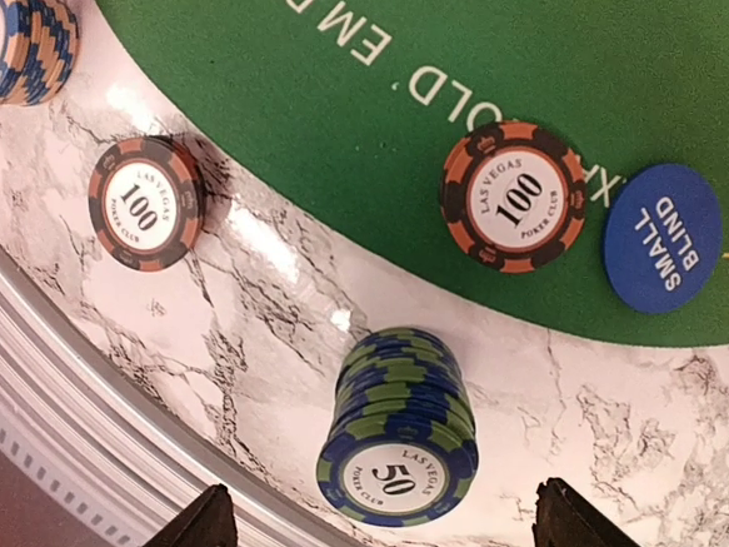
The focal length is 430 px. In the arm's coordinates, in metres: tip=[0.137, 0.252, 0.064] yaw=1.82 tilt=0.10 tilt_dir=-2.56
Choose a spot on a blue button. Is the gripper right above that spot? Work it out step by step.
Blue button: at (663, 238)
Spot straight below the gripper: (388, 486)
Gap right in the image ~ 0.086 m
Gap up in the image ~ 0.057 m
Image right, in the arm's axes = (cos(yaw), sin(yaw)) = (cos(1.82), sin(1.82)) = (-0.247, 0.969)
Image up, in the arm's axes = (-sin(yaw), cos(yaw)) = (-0.969, -0.247)
Move = gap right * image right + gap up * image up = 0.086 * (-0.247, 0.969) + 0.057 * (-0.969, -0.247) = (-0.076, 0.069) m
Target = tip + move = (0.137, 0.252) + (-0.076, 0.069) = (0.061, 0.321) m
Distance to move = sqrt((-0.076)**2 + 0.069**2) = 0.103 m
Lined up (within 0.02 m)? 0.103 >= 0.02, so no
